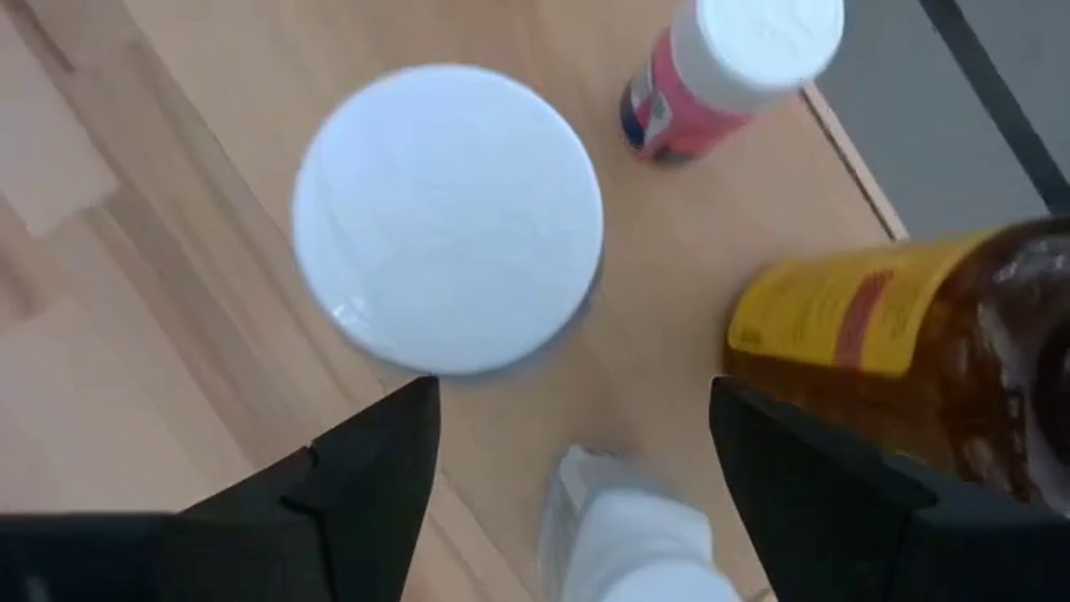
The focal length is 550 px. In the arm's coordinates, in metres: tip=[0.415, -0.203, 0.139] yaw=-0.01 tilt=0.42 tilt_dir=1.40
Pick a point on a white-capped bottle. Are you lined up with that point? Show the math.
White-capped bottle: at (699, 97)
Where the gripper would land: (539, 366)
Error right in the image: about 0.039 m
Error up in the image: about 0.077 m
Image right, in the arm's axes = (cos(yaw), sin(yaw)) = (cos(-0.01), sin(-0.01)) = (1.000, -0.010)
Image up, in the arm's axes = (-sin(yaw), cos(yaw)) = (0.010, 1.000)
Move = error right * image right + error up * image up = 0.039 * (1.000, -0.010) + 0.077 * (0.010, 1.000) = (0.040, 0.077) m
Goal = tip + move = (0.415, -0.203) + (0.040, 0.077) = (0.455, -0.126) m
Distance to move = sqrt(0.040^2 + 0.077^2) = 0.087 m
Lined up (within 0.02 m)? 0.087 >= 0.02, so no
